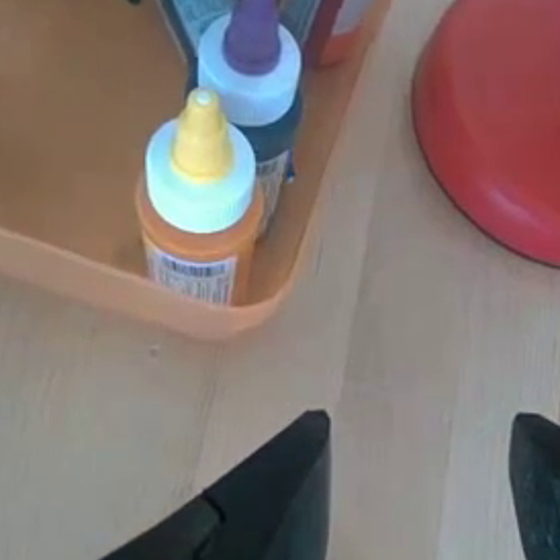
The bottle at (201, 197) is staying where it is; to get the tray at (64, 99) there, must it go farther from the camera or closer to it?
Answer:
closer
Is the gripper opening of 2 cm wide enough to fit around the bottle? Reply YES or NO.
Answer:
NO
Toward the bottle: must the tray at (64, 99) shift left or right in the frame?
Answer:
right
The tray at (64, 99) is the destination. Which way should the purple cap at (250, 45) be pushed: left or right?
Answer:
left
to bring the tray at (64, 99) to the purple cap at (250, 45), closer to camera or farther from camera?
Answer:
closer
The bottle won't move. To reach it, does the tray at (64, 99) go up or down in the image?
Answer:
down
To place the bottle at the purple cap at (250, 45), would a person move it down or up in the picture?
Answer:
up
